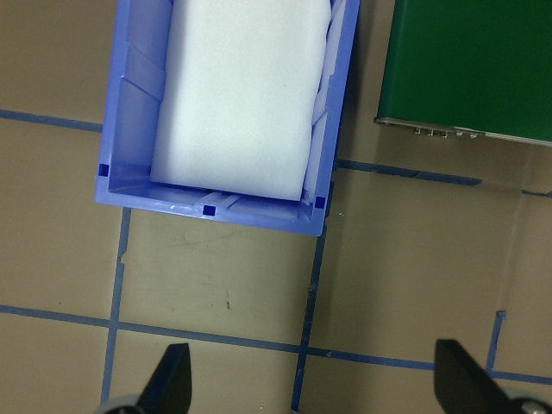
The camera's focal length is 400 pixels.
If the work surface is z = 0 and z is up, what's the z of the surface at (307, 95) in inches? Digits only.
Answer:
1.3
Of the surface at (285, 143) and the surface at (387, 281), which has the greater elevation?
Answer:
surface at (285, 143)
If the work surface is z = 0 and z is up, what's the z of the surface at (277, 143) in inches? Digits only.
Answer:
1.3
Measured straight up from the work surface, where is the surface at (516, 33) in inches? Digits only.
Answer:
2.7
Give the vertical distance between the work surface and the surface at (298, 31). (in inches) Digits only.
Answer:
1.3
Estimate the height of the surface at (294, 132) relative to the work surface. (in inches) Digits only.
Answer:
1.3
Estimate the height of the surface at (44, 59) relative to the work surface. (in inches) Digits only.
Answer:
0.0
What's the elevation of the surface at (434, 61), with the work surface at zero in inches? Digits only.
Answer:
2.7
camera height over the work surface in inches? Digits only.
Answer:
19.2
